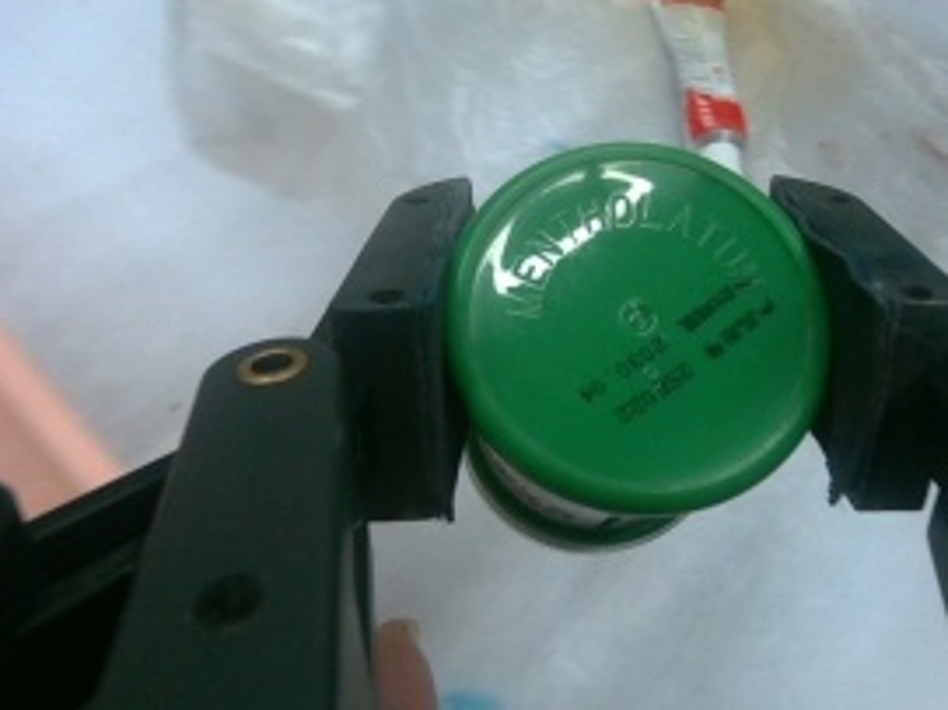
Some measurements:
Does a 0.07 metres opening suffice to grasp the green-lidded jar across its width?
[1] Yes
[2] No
[1] Yes

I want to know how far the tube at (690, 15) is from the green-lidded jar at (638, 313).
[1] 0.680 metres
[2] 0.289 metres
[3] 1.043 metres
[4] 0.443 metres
[2] 0.289 metres

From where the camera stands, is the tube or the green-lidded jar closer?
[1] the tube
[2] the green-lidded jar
[2] the green-lidded jar

